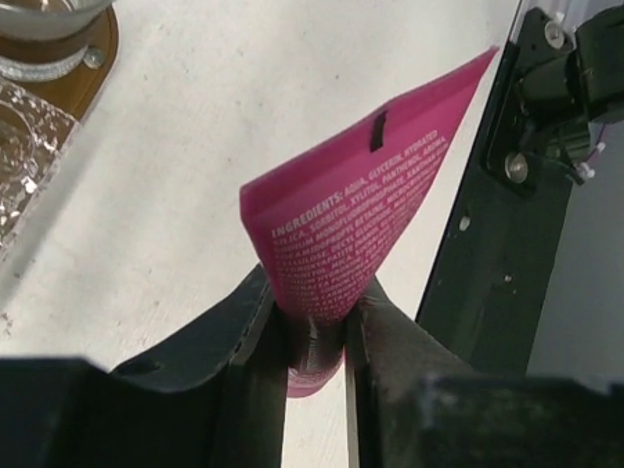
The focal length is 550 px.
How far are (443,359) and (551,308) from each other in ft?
1.624

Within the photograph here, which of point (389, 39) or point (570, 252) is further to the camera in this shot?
point (570, 252)

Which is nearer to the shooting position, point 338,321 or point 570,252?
point 338,321

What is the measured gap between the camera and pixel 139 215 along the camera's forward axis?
0.348 metres

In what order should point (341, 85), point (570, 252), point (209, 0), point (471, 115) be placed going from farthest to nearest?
point (570, 252)
point (471, 115)
point (341, 85)
point (209, 0)

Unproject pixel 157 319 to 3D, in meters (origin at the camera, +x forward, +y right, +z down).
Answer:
(0.349, -0.097, 0.053)

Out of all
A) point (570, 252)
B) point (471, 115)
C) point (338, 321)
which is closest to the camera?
point (338, 321)

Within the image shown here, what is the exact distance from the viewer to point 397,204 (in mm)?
86

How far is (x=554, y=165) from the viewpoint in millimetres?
537

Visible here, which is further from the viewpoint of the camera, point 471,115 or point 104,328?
point 471,115

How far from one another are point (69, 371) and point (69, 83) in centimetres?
31.4

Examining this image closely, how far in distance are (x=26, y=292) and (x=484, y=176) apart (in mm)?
376

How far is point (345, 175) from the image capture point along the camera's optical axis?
7.5 cm

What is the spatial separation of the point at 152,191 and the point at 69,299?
0.081 m

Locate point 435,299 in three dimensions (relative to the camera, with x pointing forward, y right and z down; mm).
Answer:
(455, 103, 55)

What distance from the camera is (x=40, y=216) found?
32.2 cm

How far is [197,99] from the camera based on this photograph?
1.216 feet

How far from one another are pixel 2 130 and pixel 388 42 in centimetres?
32.3

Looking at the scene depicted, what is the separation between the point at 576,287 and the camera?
1.781ft

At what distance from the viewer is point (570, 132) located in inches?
19.79

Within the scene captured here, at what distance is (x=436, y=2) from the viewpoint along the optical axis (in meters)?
0.483

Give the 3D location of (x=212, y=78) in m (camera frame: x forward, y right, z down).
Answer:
(0.377, -0.069, -0.109)
